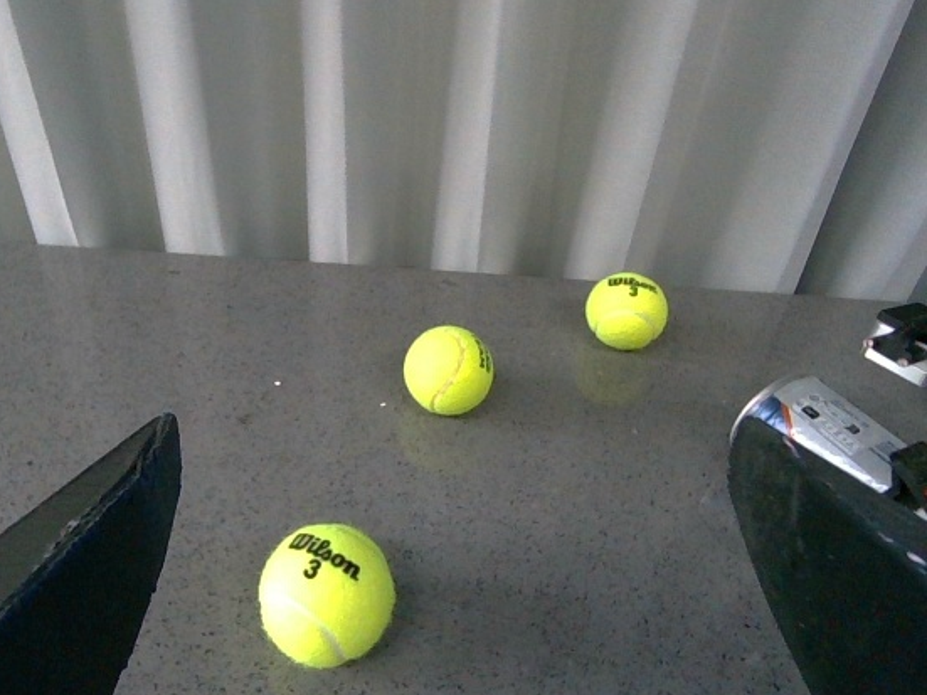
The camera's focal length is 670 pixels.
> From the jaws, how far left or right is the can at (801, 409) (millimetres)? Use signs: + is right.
219
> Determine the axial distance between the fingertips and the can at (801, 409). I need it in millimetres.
210
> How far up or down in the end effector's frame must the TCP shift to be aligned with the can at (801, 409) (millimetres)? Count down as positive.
165
